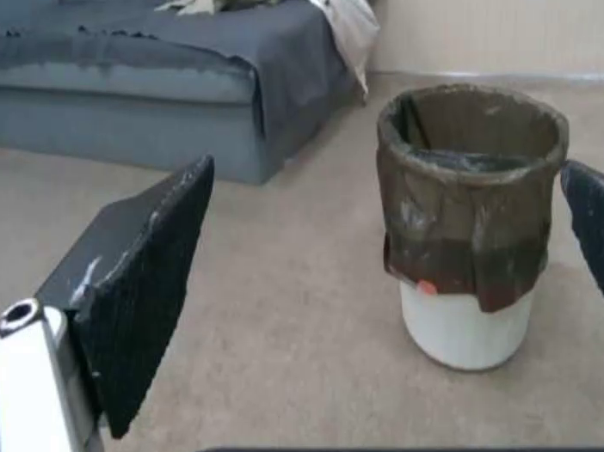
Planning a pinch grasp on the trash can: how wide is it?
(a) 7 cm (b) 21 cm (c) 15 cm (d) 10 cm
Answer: b
